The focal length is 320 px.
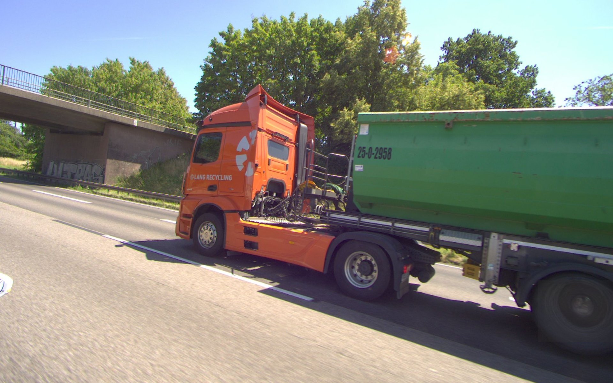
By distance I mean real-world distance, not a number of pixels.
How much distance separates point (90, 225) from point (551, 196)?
11.1 meters

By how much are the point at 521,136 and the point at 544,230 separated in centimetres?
147

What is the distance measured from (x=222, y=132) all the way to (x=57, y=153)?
33.2 meters

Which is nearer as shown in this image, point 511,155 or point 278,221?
point 511,155

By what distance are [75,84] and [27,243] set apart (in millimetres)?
38838

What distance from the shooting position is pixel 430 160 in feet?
16.8

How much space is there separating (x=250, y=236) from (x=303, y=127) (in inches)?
109

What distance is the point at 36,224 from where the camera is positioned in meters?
8.45

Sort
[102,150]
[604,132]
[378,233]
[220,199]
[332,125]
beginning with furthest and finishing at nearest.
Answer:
[102,150] > [332,125] > [220,199] > [378,233] > [604,132]

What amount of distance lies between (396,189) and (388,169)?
376 mm

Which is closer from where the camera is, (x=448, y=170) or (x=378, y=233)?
(x=448, y=170)

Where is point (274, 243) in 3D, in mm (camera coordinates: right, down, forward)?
(-674, 826, 6261)

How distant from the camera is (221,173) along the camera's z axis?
7.25 metres

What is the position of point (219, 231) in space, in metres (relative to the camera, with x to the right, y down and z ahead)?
(-2.03, 0.69, 7.22)

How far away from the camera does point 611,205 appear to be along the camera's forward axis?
13.1 feet

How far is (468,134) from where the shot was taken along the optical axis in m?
4.79

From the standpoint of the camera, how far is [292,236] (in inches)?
238

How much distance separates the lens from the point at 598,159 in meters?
4.00

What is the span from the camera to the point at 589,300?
13.4 ft

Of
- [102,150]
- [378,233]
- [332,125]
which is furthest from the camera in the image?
[102,150]

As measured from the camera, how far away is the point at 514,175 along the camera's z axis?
173 inches

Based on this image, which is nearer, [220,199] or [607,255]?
[607,255]

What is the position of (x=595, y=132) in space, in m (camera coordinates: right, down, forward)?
(3.71, -0.84, 4.06)
